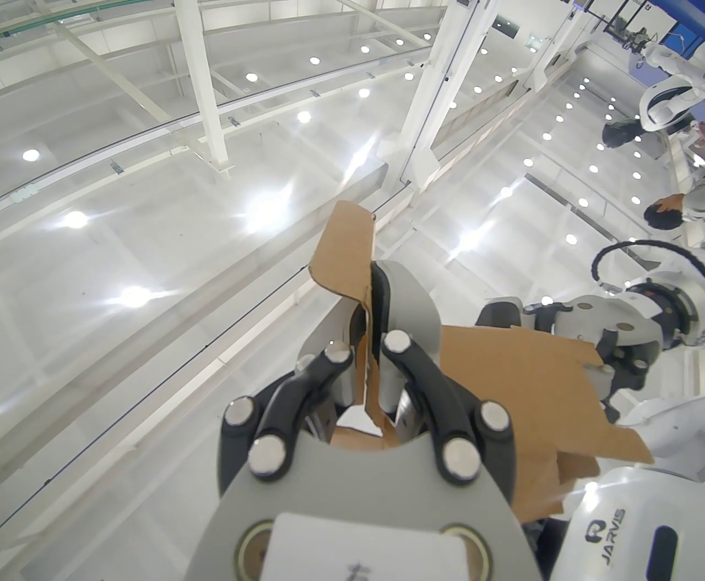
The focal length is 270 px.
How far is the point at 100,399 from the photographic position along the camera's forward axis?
136.85 inches

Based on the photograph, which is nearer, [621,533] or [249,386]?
[621,533]

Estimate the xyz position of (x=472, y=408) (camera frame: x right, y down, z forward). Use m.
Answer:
(0.033, 0.038, 0.075)

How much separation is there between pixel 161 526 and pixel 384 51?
9.808 metres

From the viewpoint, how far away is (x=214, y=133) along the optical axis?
371.9 cm

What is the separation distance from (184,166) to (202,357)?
9.736 ft

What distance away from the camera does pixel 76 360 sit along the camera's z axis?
124.58 inches

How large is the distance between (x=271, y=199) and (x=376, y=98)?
3646mm

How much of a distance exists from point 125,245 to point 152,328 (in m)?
1.241

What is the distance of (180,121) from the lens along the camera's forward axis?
3705 mm

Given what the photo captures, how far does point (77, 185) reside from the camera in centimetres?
336.6

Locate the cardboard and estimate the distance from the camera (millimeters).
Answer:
[344,247], 124 millimeters

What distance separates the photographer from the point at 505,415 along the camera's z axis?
7.0cm

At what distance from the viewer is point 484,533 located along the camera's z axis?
0.047m

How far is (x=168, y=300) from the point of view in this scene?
3.759 metres

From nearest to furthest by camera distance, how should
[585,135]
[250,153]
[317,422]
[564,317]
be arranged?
[317,422]
[564,317]
[250,153]
[585,135]

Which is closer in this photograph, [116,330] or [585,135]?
[116,330]

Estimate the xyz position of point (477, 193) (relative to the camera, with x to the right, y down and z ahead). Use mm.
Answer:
(2527, -1764, 5565)
